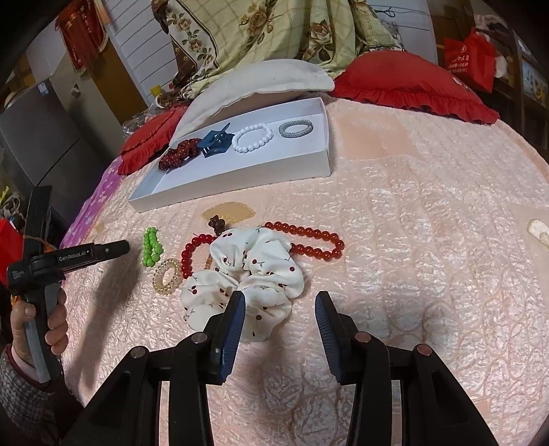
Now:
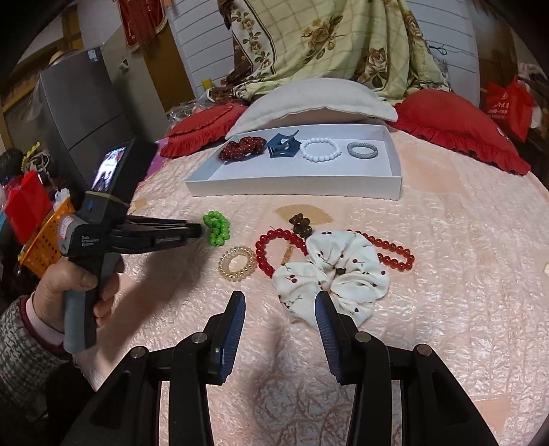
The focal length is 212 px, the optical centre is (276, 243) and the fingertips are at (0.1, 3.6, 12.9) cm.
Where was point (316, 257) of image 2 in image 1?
[221, 262]
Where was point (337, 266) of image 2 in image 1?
[244, 268]
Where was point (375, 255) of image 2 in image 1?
[286, 249]
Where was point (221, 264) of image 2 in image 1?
[154, 279]
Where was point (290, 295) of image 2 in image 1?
[190, 308]
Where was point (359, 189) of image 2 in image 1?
[286, 172]
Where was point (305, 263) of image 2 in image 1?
[210, 271]
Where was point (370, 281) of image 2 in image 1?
[275, 281]
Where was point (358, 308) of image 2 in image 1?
[261, 314]
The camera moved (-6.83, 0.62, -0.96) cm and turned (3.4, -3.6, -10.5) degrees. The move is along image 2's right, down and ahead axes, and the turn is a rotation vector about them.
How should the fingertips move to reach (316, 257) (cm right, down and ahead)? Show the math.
In image 1: (221, 262)
Lens distortion: small
Corrected for the turn = (221, 262) rotated by (-3.4, 3.6, 10.5) degrees = (231, 265)
Parallax in x = 231 - 316 = -85 px
Pixels from centre = 231 - 276 = -45 px
Depth = (focal length * move right - pixels from centre * move ahead) / parallax = (212 * (-6.83) - (-45) * (-0.96)) / (-85) = (-1447.96 - 43.2) / (-85) = -1491.16 / (-85) = 17.5 cm
Right of the camera = (x - centre x) * depth / focal length = (316 - 276) * 17.5 / 212 = 3.3 cm
Down from the camera = (y - centre y) * depth / focal length = (257 - 243) * 17.5 / 212 = 1.2 cm
From the fingertips = (right, down, depth) - fingertips = (3.3, 1.2, 17.5) - (0.1, 3.6, 12.9) = (3.2, -2.4, 4.6) cm
Is that point where the fingertips would close? no
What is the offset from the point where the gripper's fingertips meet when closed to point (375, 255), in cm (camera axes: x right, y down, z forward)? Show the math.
In image 1: (286, 249)
Lens distortion: too large to triangulate
Estimated depth ~ 15.5 cm
Right of the camera ~ 7.9 cm
Down from the camera ~ 0.9 cm
From the fingertips = (right, down, depth) - fingertips = (7.9, 0.9, 15.5) - (0.1, 3.6, 12.9) = (7.8, -2.7, 2.6) cm
Is that point where the fingertips would close? no
